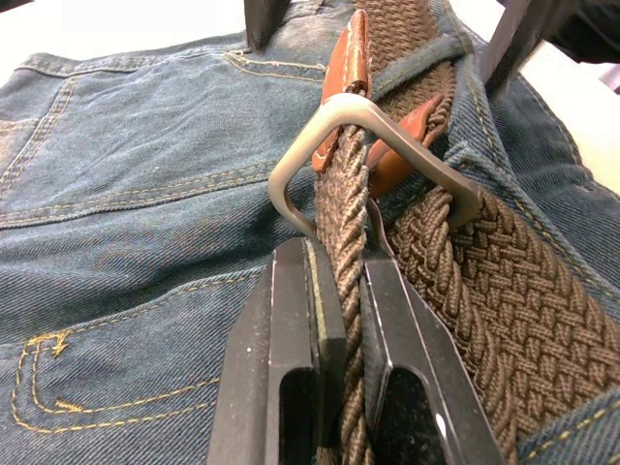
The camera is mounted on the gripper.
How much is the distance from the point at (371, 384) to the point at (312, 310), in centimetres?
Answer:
1.5 centimetres
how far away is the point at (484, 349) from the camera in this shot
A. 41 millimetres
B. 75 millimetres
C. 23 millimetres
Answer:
B.
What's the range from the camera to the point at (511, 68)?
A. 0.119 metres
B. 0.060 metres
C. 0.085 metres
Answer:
A.
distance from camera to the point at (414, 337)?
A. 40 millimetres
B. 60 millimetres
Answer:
B.
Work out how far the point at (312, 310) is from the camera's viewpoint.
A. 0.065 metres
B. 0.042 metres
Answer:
A.
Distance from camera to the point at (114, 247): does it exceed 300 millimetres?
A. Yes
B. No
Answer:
B.
